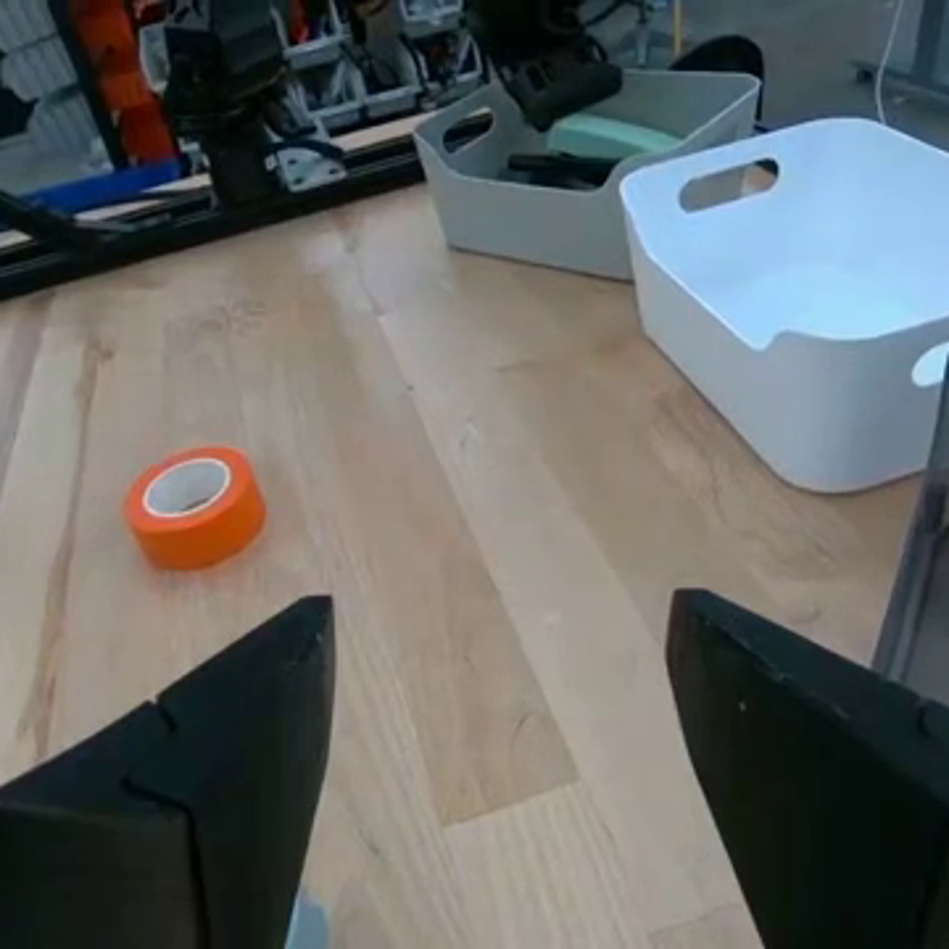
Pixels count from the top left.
Can I get the width of the orange tape roll @ column 193, row 510 in cm? Roughly is fine. Number only. Answer: 6
What's the z-distance of the orange tape roll @ column 193, row 510 from the camera in cm? Roughly is fine. Number only. Answer: 38
